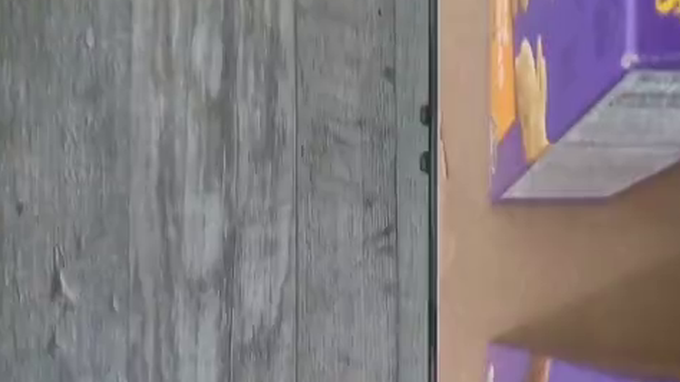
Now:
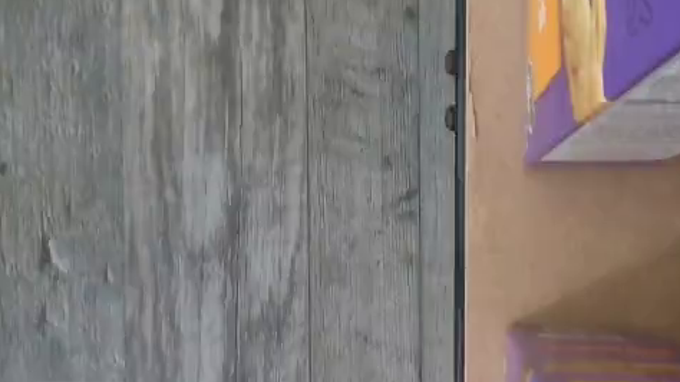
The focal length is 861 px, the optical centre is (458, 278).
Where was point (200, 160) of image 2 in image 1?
[199, 199]
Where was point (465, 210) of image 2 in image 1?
[437, 241]
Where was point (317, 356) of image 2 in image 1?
[303, 376]
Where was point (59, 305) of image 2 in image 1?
[68, 331]
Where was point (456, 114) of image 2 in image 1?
[429, 157]
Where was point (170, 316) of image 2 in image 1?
[169, 340]
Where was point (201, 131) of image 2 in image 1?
[201, 174]
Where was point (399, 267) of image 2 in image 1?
[378, 296]
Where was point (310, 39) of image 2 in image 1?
[299, 94]
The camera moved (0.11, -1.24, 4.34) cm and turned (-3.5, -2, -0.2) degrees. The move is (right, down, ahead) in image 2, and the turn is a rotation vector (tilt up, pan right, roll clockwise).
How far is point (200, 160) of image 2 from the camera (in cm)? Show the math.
In image 1: (199, 199)
Lens distortion: small
With the camera's turn undone = (199, 199) rotated by (3.5, 2, 0.2) degrees = (230, 146)
Shift in x = 230 - 200 = 30 px
Pixels from centre = 230 - 458 = -228 px
Depth = (focal length * move right - pixels from centre * move ahead) / shift = (861 * 0.11 - (-228) * 4.34) / 30 = (94.71 - (-989.52)) / 30 = 1084.23 / 30 = 36.1 cm
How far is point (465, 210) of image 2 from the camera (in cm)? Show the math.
In image 1: (437, 241)
Lens distortion: small
With the camera's turn undone = (437, 241) rotated by (3.5, 2, 0.2) degrees = (467, 188)
Shift in y = 188 - 210 = -22 px
Pixels from centre = 188 - 278 = -90 px
Depth = (focal length * move down - pixels from centre * move ahead) / shift = (861 * (-1.24) - (-90) * 4.34) / (-22) = (-1067.64 - (-390.6)) / (-22) = -677.04 / (-22) = 30.8 cm
